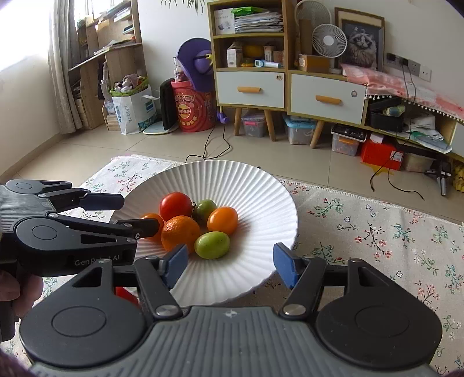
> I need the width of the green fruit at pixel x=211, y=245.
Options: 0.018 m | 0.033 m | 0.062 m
0.033 m
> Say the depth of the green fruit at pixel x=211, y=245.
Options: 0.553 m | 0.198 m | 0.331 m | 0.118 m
0.198 m
